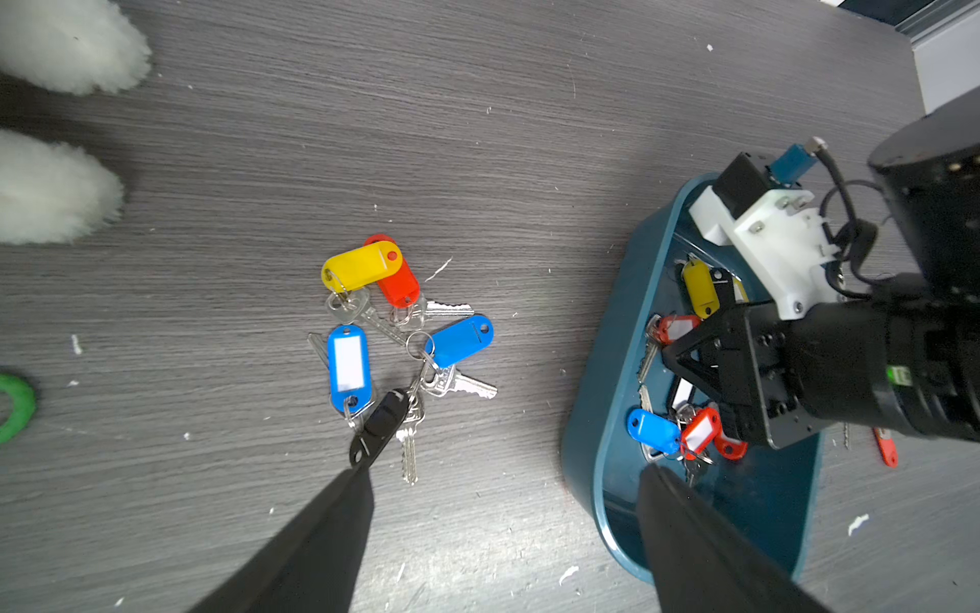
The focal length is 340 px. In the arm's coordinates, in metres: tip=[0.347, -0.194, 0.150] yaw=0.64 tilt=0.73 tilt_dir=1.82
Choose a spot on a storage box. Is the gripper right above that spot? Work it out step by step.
Storage box: pixel (593, 467)
Where the gripper would land: (431, 420)
Offset right in the image ≈ 0.078 m
Offset up in the image ≈ -0.018 m
Image right, in the arm's axes = (cos(yaw), sin(yaw)) = (cos(0.64), sin(0.64)) = (0.802, 0.597)
Image up, in the arm's axes = (-sin(yaw), cos(yaw)) = (-0.597, 0.802)
Move = offset right × image right + offset up × image up = 0.078 × (0.802, 0.597) + (-0.018) × (-0.597, 0.802) = (0.073, 0.032) m
Target = tip + move = (0.347, -0.194) + (0.073, 0.032) = (0.420, -0.162) m
Distance to move = √(0.073² + 0.032²) = 0.080 m
Lined up (within 0.02 m)? 0.080 ≥ 0.02, so no
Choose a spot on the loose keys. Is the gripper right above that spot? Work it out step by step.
Loose keys: pixel (347, 366)
Where the gripper would land: (431, 420)
Offset right in the image ≈ -0.052 m
Offset up in the image ≈ 0.032 m
Image right, in the arm's axes = (cos(yaw), sin(yaw)) = (cos(0.64), sin(0.64)) = (0.802, 0.597)
Image up, in the arm's axes = (-sin(yaw), cos(yaw)) = (-0.597, 0.802)
Move = offset right × image right + offset up × image up = -0.052 × (0.802, 0.597) + 0.032 × (-0.597, 0.802) = (-0.061, -0.005) m
Target = tip + move = (0.347, -0.194) + (-0.061, -0.005) = (0.286, -0.199) m
Distance to move = √((-0.061)² + (-0.005)²) = 0.061 m
Lined up (within 0.02 m)? 0.061 ≥ 0.02, so no
